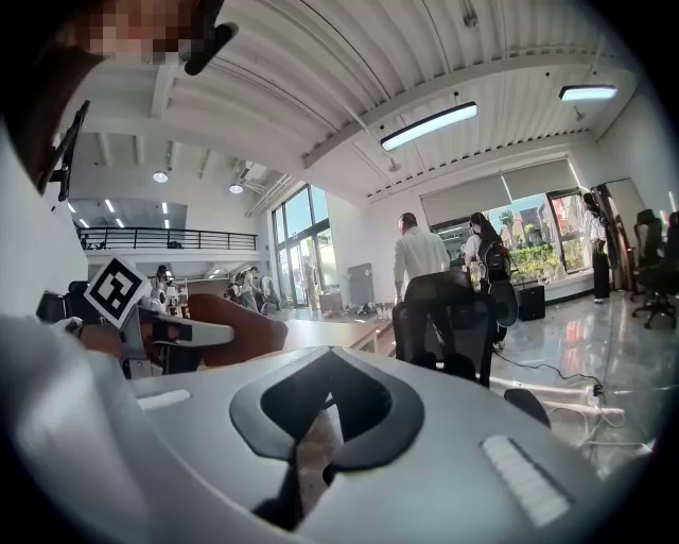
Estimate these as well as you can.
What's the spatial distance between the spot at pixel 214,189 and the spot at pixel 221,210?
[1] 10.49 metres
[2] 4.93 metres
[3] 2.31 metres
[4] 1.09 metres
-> 4
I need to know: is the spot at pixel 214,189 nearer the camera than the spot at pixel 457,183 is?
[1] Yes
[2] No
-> 2
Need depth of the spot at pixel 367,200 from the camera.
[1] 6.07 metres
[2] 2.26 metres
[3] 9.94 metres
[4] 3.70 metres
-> 4
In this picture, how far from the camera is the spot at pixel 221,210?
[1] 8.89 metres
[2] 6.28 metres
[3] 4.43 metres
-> 2
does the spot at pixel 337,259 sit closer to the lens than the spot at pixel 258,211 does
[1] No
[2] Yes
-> 2
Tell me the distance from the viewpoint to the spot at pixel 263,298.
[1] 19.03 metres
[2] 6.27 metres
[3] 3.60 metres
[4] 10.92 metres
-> 2
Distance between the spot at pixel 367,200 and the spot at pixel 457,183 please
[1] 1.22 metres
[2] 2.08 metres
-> 2
